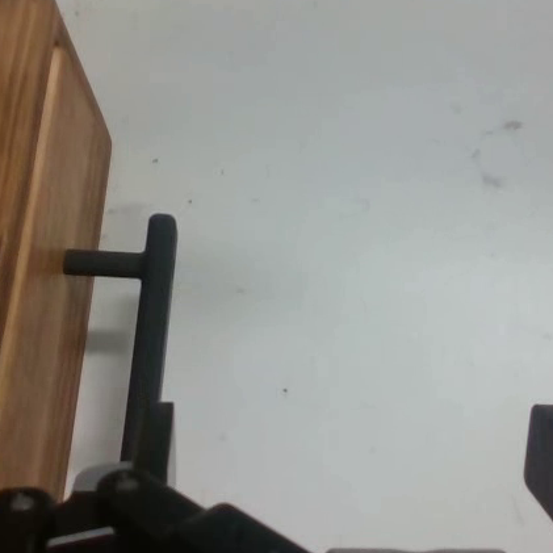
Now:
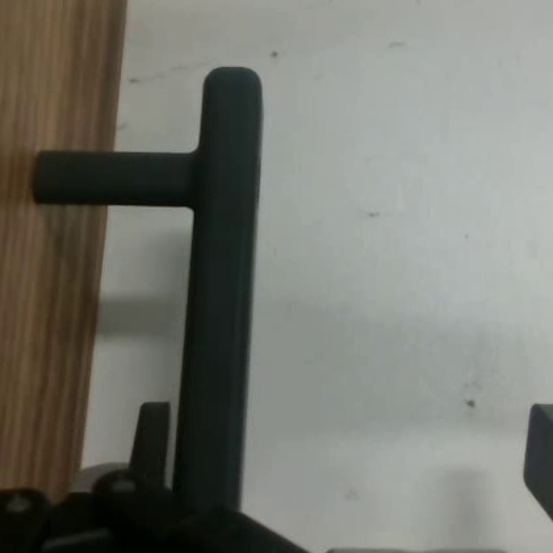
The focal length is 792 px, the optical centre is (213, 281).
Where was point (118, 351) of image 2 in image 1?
[97, 360]
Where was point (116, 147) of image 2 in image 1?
[99, 247]
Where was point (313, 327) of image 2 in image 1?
[204, 348]
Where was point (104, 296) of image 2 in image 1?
[89, 329]
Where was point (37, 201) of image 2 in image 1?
[64, 273]
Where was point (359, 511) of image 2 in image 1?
[223, 445]
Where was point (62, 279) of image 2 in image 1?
[71, 314]
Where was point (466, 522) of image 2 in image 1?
[278, 450]
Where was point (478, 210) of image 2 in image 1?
[294, 289]
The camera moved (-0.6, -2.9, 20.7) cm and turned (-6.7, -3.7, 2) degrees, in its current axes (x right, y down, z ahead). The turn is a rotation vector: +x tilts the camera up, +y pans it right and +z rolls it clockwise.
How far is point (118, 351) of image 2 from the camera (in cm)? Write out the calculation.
In image 1: (97, 360)
Lens distortion: small
With the camera's turn undone = (97, 360) rotated by (6.7, 3.7, -2) degrees = (150, 270)
Parallax in y = 270 - 351 = -81 px
Pixels from centre = 270 - 281 = -11 px
Depth = (focal length * move down - pixels from centre * move ahead) / parallax = (792 * (-2.9) - (-11) * 20.7) / (-81) = (-2296.8 - (-227.7)) / (-81) = -2069.1 / (-81) = 25.5 cm
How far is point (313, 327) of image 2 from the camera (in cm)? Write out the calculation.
In image 1: (204, 348)
Lens distortion: small
With the camera's turn undone = (204, 348) rotated by (6.7, 3.7, -2) degrees = (256, 255)
Parallax in y = 255 - 327 = -72 px
Pixels from centre = 255 - 281 = -26 px
Depth = (focal length * move down - pixels from centre * move ahead) / parallax = (792 * (-2.9) - (-26) * 20.7) / (-72) = (-2296.8 - (-538.2)) / (-72) = -1758.6 / (-72) = 24.4 cm
